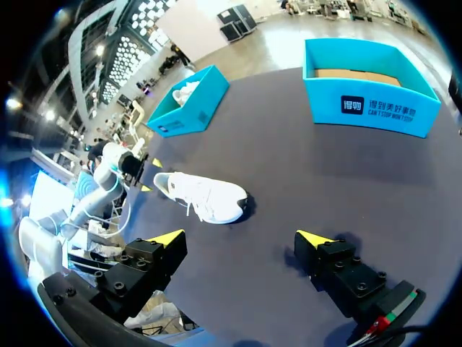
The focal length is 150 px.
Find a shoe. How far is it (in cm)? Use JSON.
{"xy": [219, 202], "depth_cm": 31.8}
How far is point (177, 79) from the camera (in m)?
4.03
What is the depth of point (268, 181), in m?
0.36
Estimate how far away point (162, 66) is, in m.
5.00
